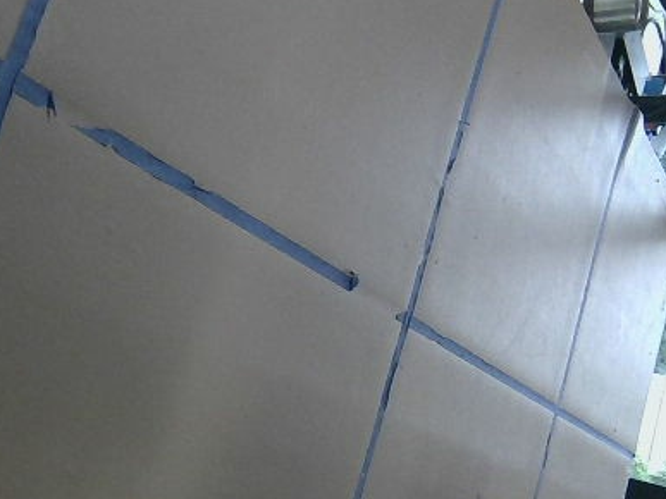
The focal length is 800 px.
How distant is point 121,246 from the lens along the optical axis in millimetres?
405

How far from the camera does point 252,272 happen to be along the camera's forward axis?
492 mm

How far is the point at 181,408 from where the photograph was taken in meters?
0.453

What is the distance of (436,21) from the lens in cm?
64.4

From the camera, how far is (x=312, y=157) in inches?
20.92

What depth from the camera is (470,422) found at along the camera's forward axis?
778 mm

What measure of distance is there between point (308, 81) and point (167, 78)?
0.122 meters

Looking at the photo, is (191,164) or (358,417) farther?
(358,417)

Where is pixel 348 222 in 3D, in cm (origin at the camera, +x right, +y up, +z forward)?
(1.1, 1.9, 57.3)

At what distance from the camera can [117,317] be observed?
407 mm

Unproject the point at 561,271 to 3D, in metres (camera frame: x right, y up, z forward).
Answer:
(0.258, -0.025, 0.932)

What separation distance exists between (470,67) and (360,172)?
0.597 feet

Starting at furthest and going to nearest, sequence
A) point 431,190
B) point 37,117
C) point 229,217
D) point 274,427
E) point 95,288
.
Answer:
point 431,190
point 274,427
point 229,217
point 95,288
point 37,117

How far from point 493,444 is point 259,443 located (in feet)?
1.263

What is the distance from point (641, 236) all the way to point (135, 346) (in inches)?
36.63

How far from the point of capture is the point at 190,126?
0.438 metres

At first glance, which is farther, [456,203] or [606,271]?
[606,271]

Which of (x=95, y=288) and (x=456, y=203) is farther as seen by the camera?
(x=456, y=203)

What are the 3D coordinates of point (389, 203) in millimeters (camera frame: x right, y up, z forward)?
(42, 34, 615)

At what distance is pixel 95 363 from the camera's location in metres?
0.398

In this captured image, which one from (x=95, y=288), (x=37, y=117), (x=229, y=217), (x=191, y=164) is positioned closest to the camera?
(x=37, y=117)

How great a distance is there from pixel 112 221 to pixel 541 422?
67.7 cm

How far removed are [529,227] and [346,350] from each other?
332 millimetres
